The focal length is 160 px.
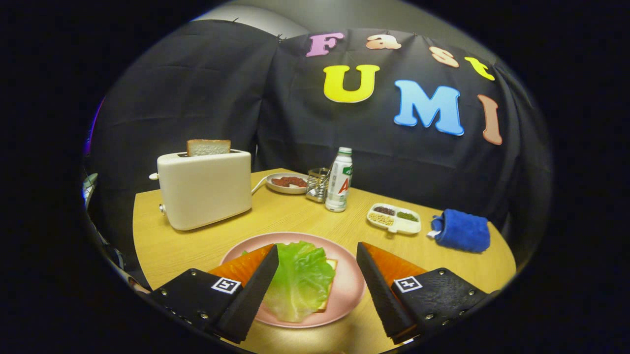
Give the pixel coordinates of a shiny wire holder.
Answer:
(318, 184)

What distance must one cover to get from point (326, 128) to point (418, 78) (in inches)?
21.34

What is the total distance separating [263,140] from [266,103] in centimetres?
25.9

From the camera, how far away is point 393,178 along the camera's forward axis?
60.9 centimetres

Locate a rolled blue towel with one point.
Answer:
(462, 230)

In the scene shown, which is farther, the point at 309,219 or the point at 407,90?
the point at 407,90

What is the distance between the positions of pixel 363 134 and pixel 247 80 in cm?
72.9

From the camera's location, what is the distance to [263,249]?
0.419 ft

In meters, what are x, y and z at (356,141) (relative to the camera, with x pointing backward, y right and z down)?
(-0.647, 0.158, -0.189)

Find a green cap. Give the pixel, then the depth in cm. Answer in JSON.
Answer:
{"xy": [345, 151], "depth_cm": 38.0}

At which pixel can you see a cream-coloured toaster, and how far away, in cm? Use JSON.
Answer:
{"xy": [204, 189], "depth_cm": 23.2}

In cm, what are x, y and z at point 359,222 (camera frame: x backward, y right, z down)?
(-37.2, 9.8, 12.1)

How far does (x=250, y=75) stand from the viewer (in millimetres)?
642

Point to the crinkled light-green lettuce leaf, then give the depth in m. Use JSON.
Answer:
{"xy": [300, 278], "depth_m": 0.161}

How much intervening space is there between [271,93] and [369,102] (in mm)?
560

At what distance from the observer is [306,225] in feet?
1.100

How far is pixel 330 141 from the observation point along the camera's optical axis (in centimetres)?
69.8

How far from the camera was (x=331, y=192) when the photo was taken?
0.406 m

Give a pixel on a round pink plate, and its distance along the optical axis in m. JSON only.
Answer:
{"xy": [352, 282], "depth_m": 0.166}

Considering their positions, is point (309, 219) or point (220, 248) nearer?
point (220, 248)

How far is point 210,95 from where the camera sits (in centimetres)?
52.9

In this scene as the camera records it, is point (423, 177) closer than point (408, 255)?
No

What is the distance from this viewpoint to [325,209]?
0.428 metres
